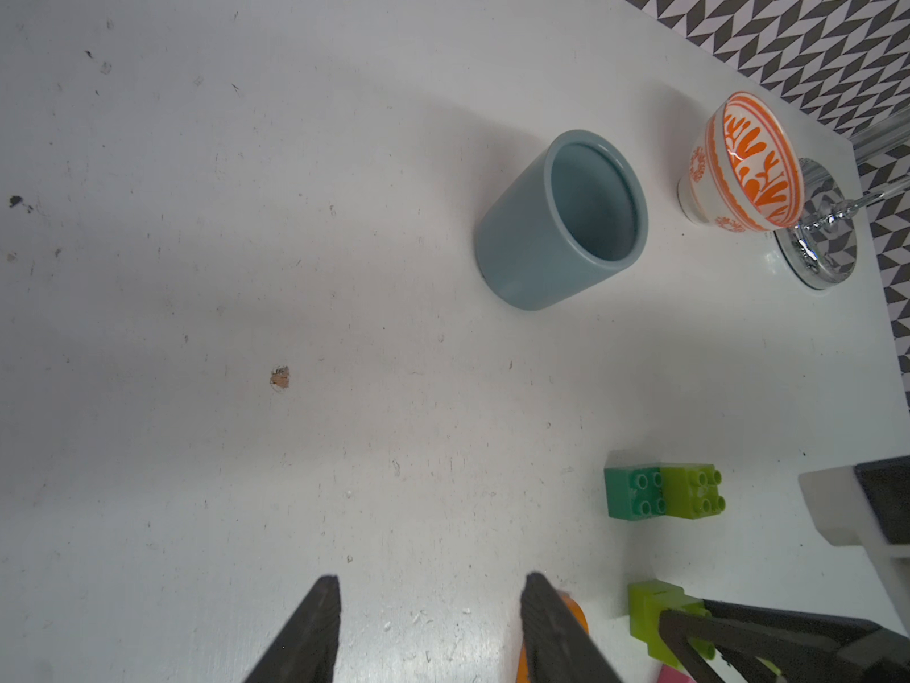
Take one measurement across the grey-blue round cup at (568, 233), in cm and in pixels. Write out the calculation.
Physical size ≈ 7.2 cm
Opposite edges: (516, 180), (609, 276)
Apparent size = √((609 - 516)² + (276 - 180)²) = 134 px
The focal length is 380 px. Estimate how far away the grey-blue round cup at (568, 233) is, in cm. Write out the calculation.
Depth = focal length × physical size / apparent size = 380 × 7.2 / 134 = 20.4 cm
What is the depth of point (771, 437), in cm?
36.4
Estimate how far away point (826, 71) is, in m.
0.48
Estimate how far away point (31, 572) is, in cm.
15.1
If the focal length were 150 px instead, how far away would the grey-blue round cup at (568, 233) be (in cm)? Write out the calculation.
Depth = focal length × physical size / apparent size = 150 × 7.2 / 134 = 8.1 cm
